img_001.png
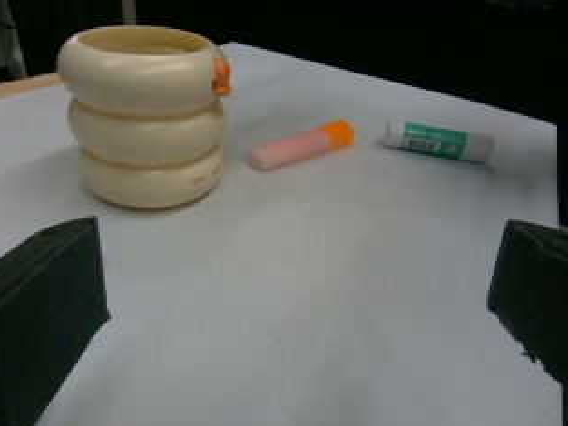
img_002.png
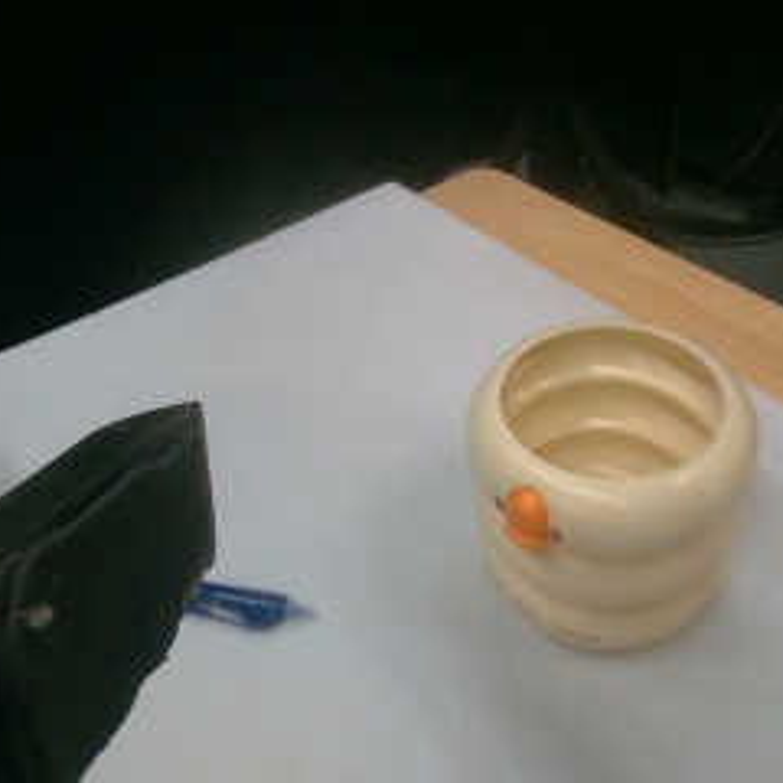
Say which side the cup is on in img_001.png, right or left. left
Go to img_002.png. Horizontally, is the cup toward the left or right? right
